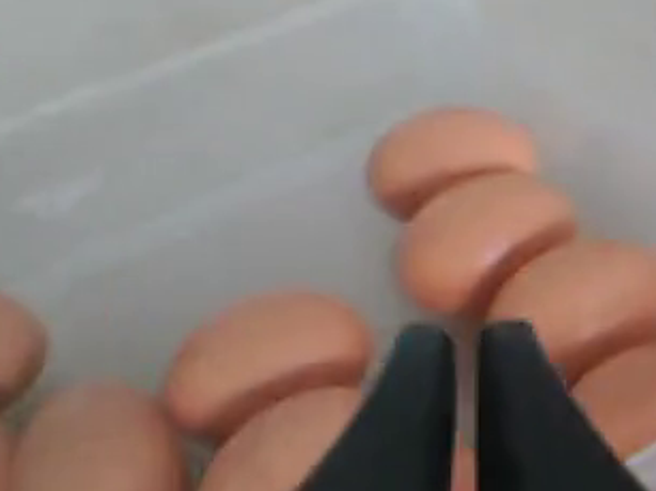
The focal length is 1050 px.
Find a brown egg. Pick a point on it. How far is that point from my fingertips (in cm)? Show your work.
Where the fingertips would meet: at (472, 393), depth ~ 12.0 cm
Brown egg: at (99, 483), depth ~ 26.4 cm
Forward = object depth - fingertip depth = 26.4 - 12.0 = 14.4 cm
Right of the fingertips ~ -9.3 cm
Down from the fingertips ~ 6.0 cm
Distance = sqrt(forward**2 + right**2 + down**2) = sqrt(14.4**2 + (-9.3)**2 + 6.0**2) = 18.2 cm
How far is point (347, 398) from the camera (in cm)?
27.1
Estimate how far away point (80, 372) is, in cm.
34.6
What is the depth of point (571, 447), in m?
0.09
